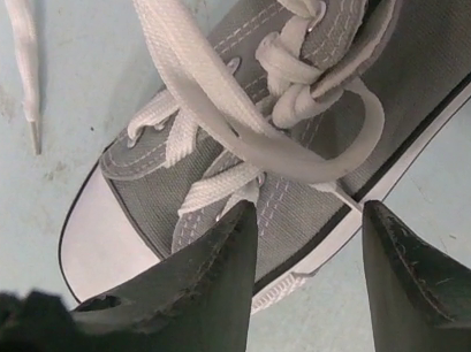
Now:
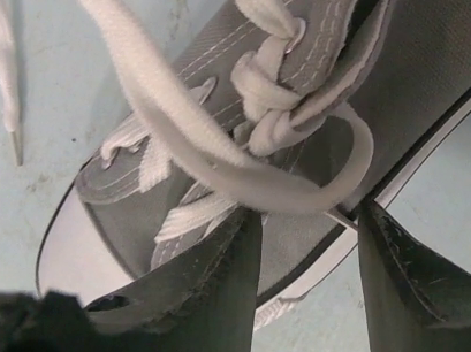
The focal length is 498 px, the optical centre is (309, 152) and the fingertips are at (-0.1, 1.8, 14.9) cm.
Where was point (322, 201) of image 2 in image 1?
[335, 170]
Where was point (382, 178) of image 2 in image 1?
[392, 153]
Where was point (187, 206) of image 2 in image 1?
[210, 179]
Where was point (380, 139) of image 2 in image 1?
[389, 116]
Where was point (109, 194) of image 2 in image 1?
[135, 170]
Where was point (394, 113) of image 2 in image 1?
[402, 92]
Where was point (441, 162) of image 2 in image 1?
[445, 142]
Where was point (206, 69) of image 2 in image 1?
[230, 51]
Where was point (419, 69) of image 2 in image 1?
[427, 50]
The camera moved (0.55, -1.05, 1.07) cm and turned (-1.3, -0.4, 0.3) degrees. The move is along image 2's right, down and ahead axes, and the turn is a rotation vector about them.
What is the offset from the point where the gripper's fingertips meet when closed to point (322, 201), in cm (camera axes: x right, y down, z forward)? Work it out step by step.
Same point in image 1: (335, 170)
Lens distortion: small
Without the rotation = (335, 170) rotated by (1.3, 0.4, -0.3) degrees = (339, 159)
Parallax in y = 159 - 201 = -42 px
Pixels from centre = 159 - 152 = 7 px
Depth = (focal length · move down - pixels from centre · move ahead) / parallax = (498 · (-1.05) - 7 · 1.07) / (-42) = (-522.9 - 7.49) / (-42) = -530.39 / (-42) = 12.6 cm
Right of the camera = (x - centre x) · depth / focal length = (322 - 309) · 12.6 / 498 = 0.3 cm
Down from the camera = (y - centre y) · depth / focal length = (201 - 152) · 12.6 / 498 = 1.2 cm
From the fingertips = (right, down, depth) - fingertips = (0.3, 1.2, 12.6) - (-0.1, 1.8, 14.9) = (0.4, -0.6, -2.3) cm
Between the fingers? no
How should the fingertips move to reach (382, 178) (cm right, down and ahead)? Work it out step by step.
Same point in image 1: (392, 153)
Lens distortion: small
Without the rotation = (392, 153) rotated by (1.3, 0.4, -0.3) degrees = (396, 141)
Parallax in y = 141 - 178 = -37 px
Pixels from centre = 141 - 152 = -11 px
Depth = (focal length · move down - pixels from centre · move ahead) / parallax = (498 · (-1.05) - (-11) · 1.07) / (-37) = (-522.9 - (-11.77)) / (-37) = -511.13 / (-37) = 13.8 cm
Right of the camera = (x - centre x) · depth / focal length = (382 - 309) · 13.8 / 498 = 2.0 cm
Down from the camera = (y - centre y) · depth / focal length = (178 - 152) · 13.8 / 498 = 0.7 cm
From the fingertips = (right, down, depth) - fingertips = (2.0, 0.7, 13.8) - (-0.1, 1.8, 14.9) = (2.1, -1.1, -1.1) cm
Between the fingers? maybe
